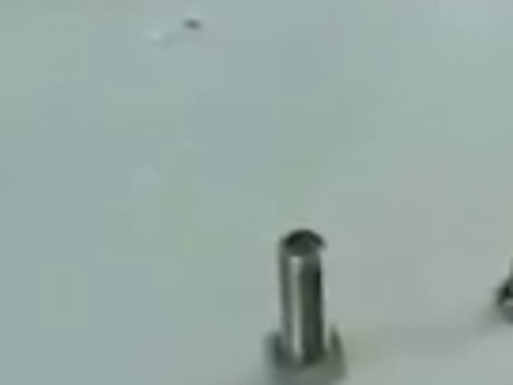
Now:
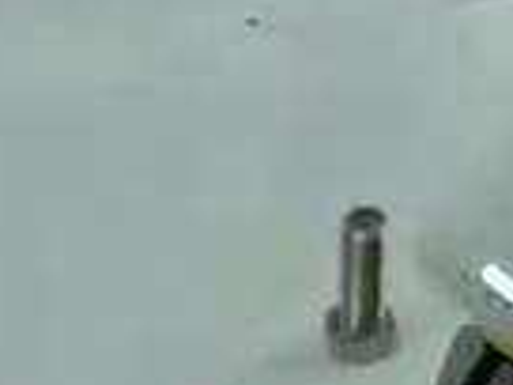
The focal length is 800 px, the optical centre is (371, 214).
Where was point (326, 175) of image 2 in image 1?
[279, 186]
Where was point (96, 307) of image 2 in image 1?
[33, 340]
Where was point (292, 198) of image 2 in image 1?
[243, 212]
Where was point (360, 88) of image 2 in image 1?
[305, 91]
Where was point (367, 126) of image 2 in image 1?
[313, 131]
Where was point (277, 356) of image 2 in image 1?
out of view
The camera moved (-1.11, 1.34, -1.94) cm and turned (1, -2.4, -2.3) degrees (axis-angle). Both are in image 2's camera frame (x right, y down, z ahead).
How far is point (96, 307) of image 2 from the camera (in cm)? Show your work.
In image 1: (33, 340)
Lens distortion: too large to triangulate
Depth by eye ~ 36.4 cm
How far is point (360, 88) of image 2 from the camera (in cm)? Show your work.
In image 1: (305, 91)
Lens distortion: small
Corrected for the turn = (305, 91) rotated by (-1, 2.4, 2.3) degrees = (343, 104)
Parallax in x = 343 - 360 = -17 px
Pixels from centre = 343 - 371 = -28 px
Depth = (focal length * move right - pixels from centre * move ahead) / parallax = (800 * (-1.11) - (-28) * (-1.94)) / (-17) = (-888 - 54.32) / (-17) = -942.32 / (-17) = 55.4 cm
